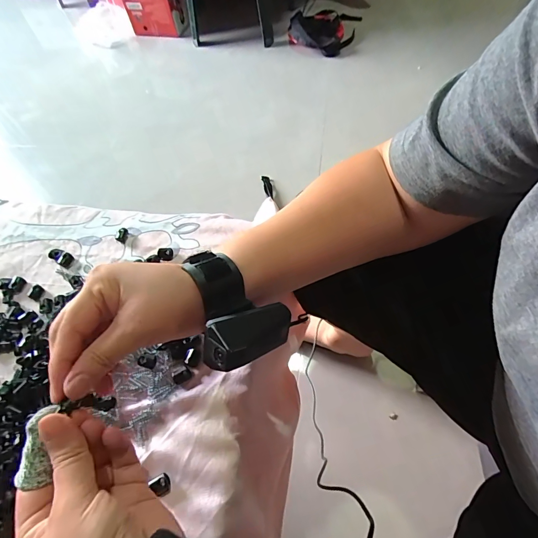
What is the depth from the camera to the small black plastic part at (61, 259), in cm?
38.9
